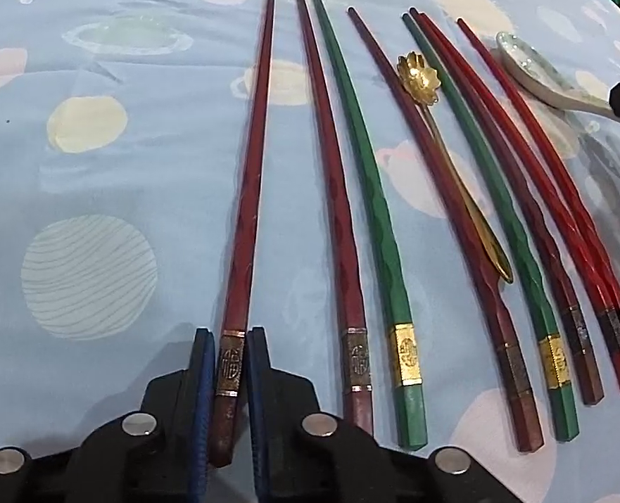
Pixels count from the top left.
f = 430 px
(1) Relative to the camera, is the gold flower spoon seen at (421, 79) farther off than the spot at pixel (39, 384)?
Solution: Yes.
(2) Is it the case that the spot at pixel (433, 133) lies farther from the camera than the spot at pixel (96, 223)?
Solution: Yes.
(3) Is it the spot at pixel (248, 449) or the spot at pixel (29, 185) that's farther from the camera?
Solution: spot at pixel (29, 185)
